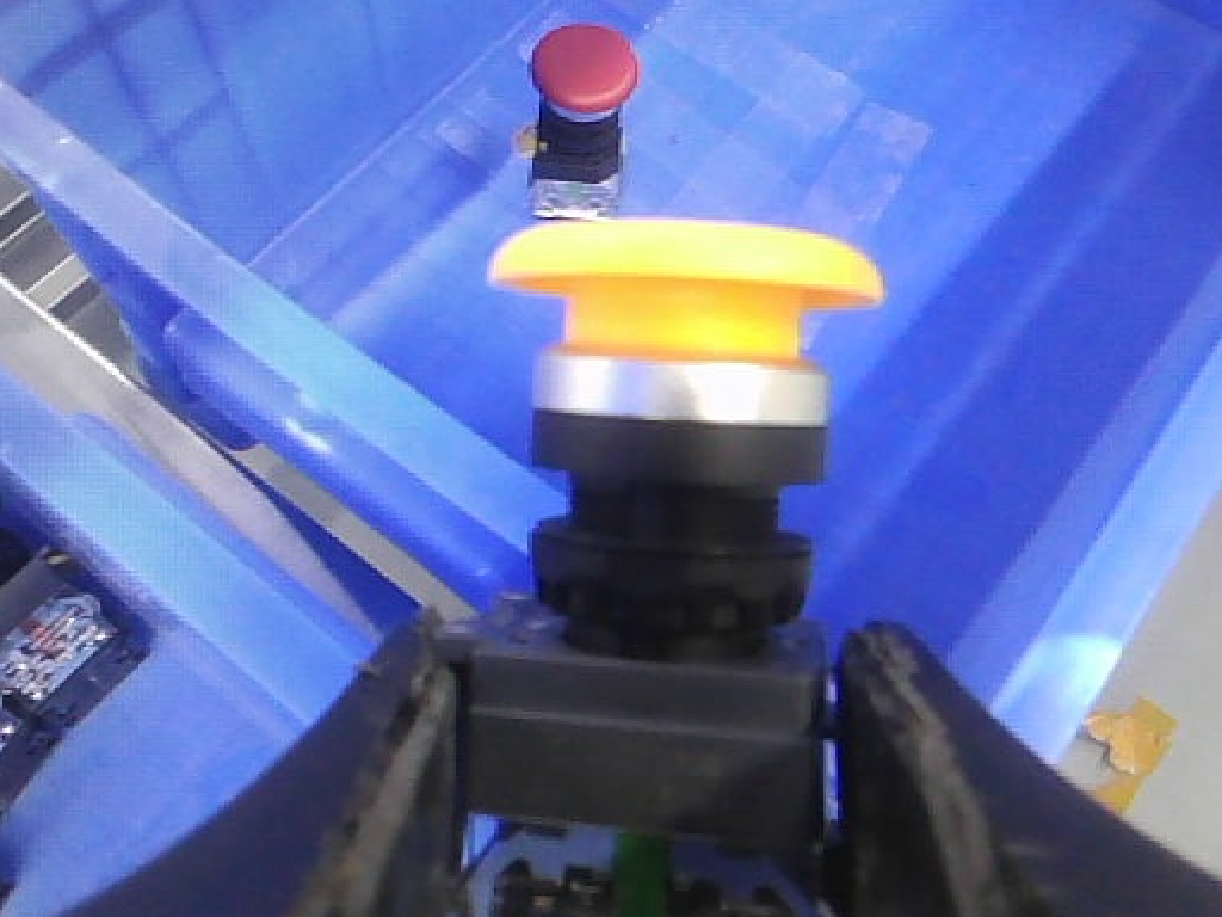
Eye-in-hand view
the depth move for the yellow-capped button at (x=655, y=287) to reach the red button at (x=585, y=70), relative to the camera, is farther
Toward the yellow-capped button at (x=655, y=287), the red button at (x=585, y=70) must move in the image in this vertical direction: down.
